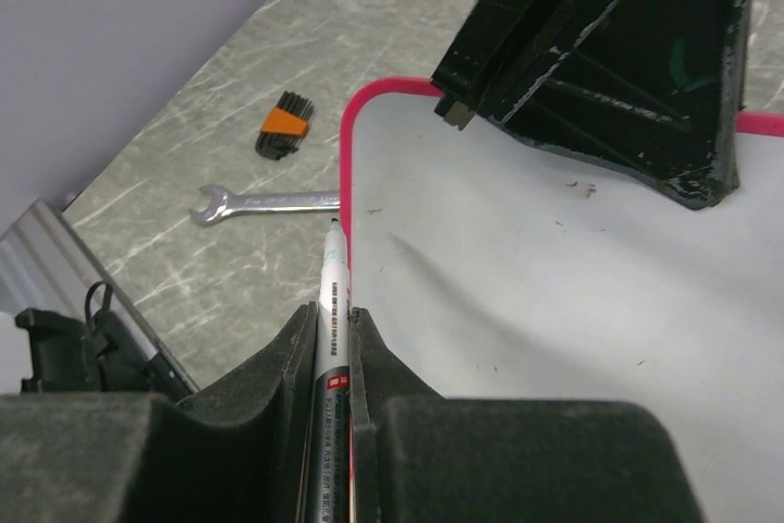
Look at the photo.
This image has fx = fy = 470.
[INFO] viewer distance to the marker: 9 centimetres.
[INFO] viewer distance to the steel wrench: 47 centimetres.
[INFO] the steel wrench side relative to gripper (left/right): Left.
